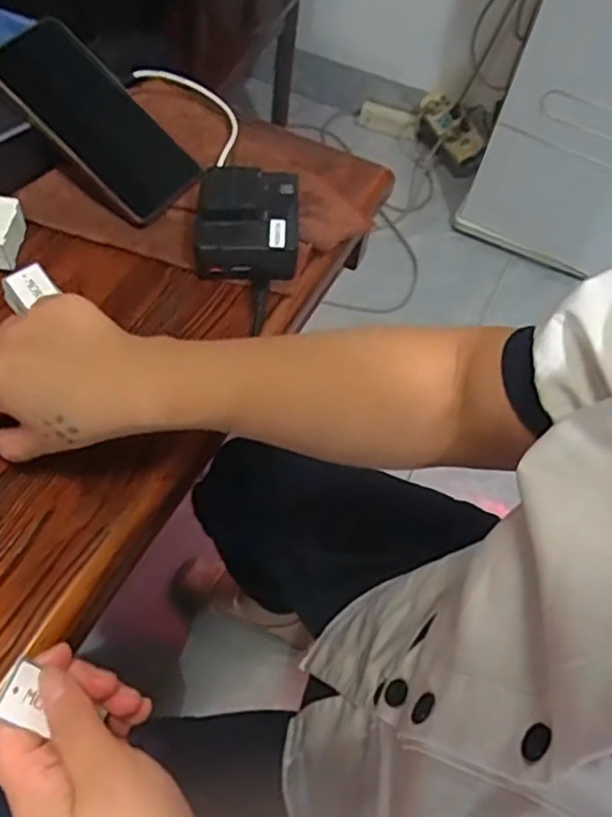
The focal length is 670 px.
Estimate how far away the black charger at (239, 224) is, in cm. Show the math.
Endpoints: (254, 168), (254, 283)
Actual size ≈ 8.2 cm
Size in pixels = 283 - 168 = 115 px
Depth = focal length · actual size / size in pixels = 670 · 8.2 / 115 = 47.8 cm
